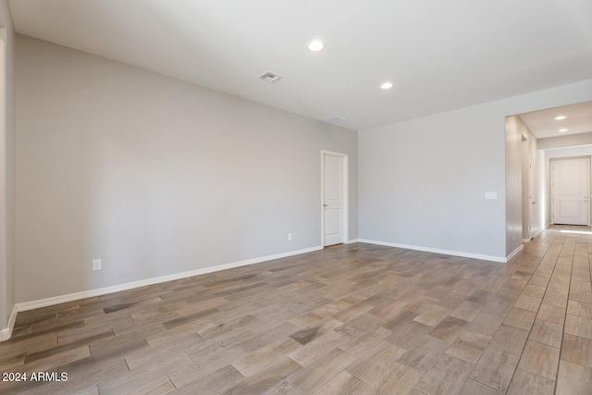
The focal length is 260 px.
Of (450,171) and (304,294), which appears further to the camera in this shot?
(450,171)

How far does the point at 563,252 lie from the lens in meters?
5.11

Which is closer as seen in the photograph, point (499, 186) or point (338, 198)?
point (499, 186)

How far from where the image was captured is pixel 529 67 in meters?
3.27

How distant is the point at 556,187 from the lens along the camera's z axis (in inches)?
370

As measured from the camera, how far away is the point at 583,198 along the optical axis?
29.2 feet

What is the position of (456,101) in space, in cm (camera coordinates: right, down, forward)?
(273, -164, 443)

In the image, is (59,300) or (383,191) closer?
(59,300)

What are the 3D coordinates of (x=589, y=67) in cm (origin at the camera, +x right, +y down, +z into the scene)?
(368, -163, 326)

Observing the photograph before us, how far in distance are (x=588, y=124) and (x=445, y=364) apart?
7.38 meters

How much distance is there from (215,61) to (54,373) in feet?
10.4

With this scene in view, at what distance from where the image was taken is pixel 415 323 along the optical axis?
2295mm

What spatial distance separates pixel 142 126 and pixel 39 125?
946 millimetres

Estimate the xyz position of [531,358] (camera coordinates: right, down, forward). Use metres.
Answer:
(1.62, 1.11, 1.79)

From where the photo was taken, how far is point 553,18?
2.38 meters

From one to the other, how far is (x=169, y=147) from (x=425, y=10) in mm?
3231

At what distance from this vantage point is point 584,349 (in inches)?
74.5

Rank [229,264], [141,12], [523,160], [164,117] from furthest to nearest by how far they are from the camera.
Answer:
1. [523,160]
2. [229,264]
3. [164,117]
4. [141,12]

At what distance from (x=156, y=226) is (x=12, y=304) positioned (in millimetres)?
1404

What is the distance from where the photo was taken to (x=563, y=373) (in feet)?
5.37

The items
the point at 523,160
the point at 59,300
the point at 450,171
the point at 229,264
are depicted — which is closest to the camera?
the point at 59,300

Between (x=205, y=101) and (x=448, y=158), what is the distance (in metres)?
4.47

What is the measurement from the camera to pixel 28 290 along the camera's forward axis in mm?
2613
